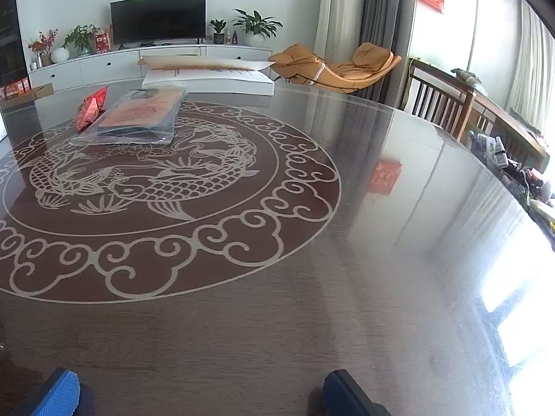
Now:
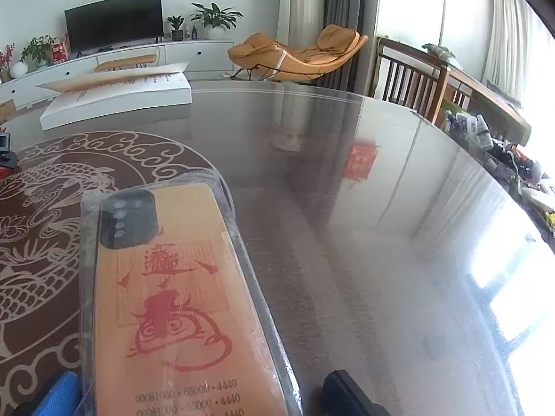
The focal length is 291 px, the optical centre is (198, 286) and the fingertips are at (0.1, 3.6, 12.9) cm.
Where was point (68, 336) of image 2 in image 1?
[246, 210]
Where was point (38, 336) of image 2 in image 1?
[218, 209]
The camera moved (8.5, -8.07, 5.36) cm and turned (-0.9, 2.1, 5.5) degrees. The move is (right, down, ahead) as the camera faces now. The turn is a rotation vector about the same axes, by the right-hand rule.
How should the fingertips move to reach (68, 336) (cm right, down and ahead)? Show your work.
In image 1: (246, 210)
Lens distortion: too large to triangulate
Depth: about 13.3 cm
Right of the camera: about -6.4 cm
Down from the camera: about 2.5 cm
Offset = (right, down, depth) - fingertips = (-6.4, 2.5, 13.3) - (0.1, 3.6, 12.9) = (-6.5, -1.1, 0.4) cm
Between the fingers? no
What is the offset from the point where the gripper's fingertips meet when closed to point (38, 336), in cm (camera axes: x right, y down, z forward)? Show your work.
In image 1: (218, 209)
Lens distortion: too large to triangulate
Depth: about 13.3 cm
Right of the camera: about -8.3 cm
Down from the camera: about 2.6 cm
Offset = (right, down, depth) - fingertips = (-8.3, 2.6, 13.3) - (0.1, 3.6, 12.9) = (-8.4, -1.0, 0.4) cm
Between the fingers? no
